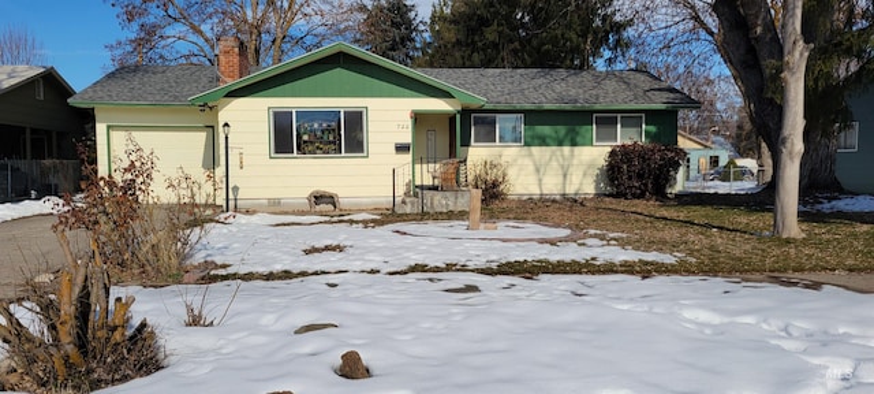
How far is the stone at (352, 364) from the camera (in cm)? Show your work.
Opposite edges: (336, 371), (370, 371)
Real size ≈ 19.3 cm
Apparent size = 370 - 336 = 34 px
Focal length ≈ 580 px
Distance from the camera = focal length · real size / apparent size = 580 · 19.3 / 34 = 329.2 cm
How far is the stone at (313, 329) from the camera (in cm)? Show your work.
Opposite edges: (293, 332), (337, 324)
Real size ≈ 32.4 cm
Apparent size = √((337 - 293)² + (332 - 324)²) = 45 px
Distance from the camera = focal length · real size / apparent size = 580 · 32.4 / 45 = 417.6 cm
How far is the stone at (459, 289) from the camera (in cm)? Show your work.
Opposite edges: (443, 290), (479, 288)
Real size ≈ 36.3 cm
Apparent size = √((479 - 443)² + (290 - 288)²) = 36 px
Distance from the camera = focal length · real size / apparent size = 580 · 36.3 / 36 = 584.8 cm
